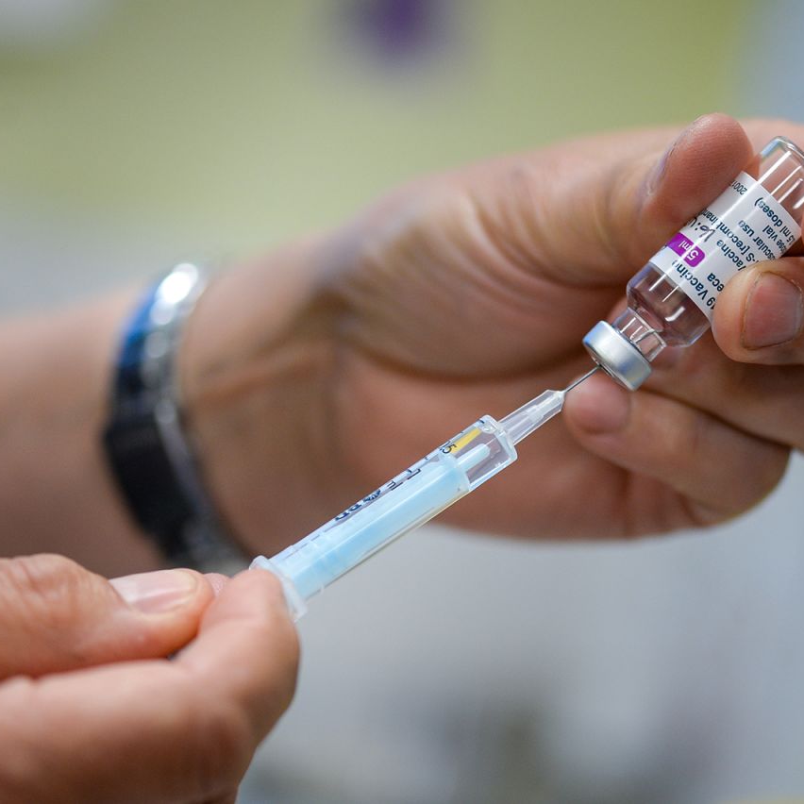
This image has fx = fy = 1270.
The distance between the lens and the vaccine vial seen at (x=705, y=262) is 20.6cm.
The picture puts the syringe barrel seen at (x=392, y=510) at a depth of 21.0cm.
